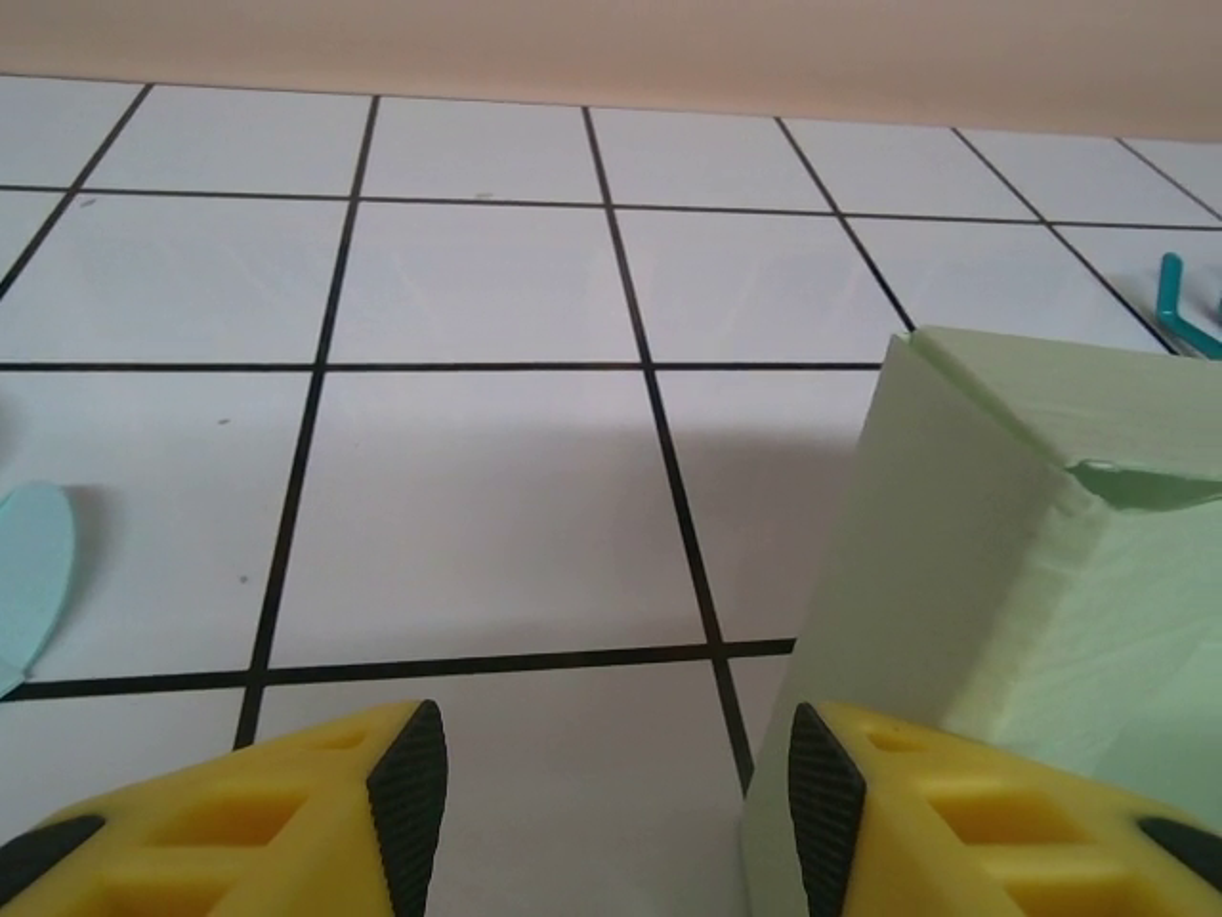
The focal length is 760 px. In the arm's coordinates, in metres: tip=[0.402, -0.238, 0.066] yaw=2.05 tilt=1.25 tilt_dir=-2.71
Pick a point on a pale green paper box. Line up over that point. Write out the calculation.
Pale green paper box: pixel (1020, 587)
Going straight down, the gripper lands at: (574, 883)
Offset right in the image ≈ 0.032 m
Offset up in the image ≈ -0.001 m
Image right, in the arm's axes = (cos(yaw), sin(yaw)) = (cos(2.05), sin(2.05)) = (-0.461, 0.887)
Image up, in the arm's axes = (-sin(yaw), cos(yaw)) = (-0.887, -0.461)
Move = offset right * image right + offset up * image up = 0.032 * (-0.461, 0.887) + (-0.001) * (-0.887, -0.461) = (-0.014, 0.029) m
New position = tip + move = (0.402, -0.238) + (-0.014, 0.029) = (0.388, -0.209) m
Distance to move = sqrt((-0.014)^2 + 0.029^2) = 0.032 m
Already lined up (within 0.02 m)? 0.032 >= 0.02, so no
